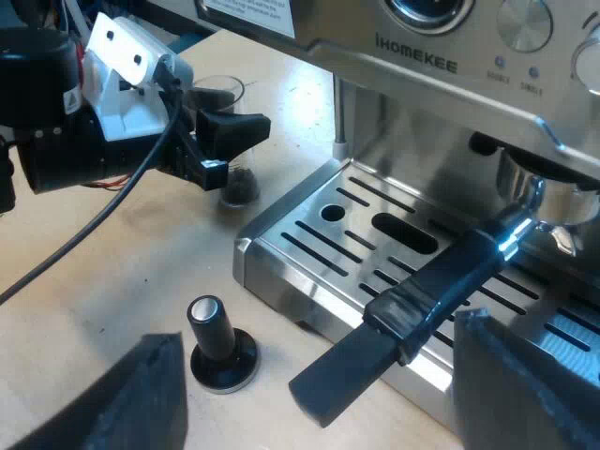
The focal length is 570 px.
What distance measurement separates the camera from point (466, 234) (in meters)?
0.28

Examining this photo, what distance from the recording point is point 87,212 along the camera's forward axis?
0.57m

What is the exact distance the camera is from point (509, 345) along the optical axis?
0.10 meters

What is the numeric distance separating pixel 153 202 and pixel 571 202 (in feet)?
1.33

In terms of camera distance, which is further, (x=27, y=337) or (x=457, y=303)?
(x=27, y=337)

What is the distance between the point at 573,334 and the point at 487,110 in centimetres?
20.0

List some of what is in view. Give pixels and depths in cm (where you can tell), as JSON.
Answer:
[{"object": "tamper", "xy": [220, 349], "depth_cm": 39.9}, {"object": "metal holder", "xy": [553, 197], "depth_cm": 27.6}, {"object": "drip tray", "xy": [375, 225], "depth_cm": 43.8}, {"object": "measuring glass", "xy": [217, 95]}]

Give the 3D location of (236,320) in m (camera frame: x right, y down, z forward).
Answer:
(-0.057, 0.068, 0.458)

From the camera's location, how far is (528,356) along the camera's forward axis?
0.09 metres

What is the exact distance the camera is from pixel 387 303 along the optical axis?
256mm

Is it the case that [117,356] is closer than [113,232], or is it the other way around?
[117,356]

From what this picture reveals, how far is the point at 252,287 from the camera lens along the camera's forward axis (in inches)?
17.92

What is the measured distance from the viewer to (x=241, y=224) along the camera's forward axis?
1.746 ft

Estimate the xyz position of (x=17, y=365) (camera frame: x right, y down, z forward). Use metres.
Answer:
(-0.228, 0.102, 0.453)

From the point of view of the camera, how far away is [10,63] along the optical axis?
328 millimetres

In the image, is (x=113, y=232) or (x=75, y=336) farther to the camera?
(x=113, y=232)

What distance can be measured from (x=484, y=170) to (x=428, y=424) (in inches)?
6.87

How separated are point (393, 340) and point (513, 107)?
106 millimetres
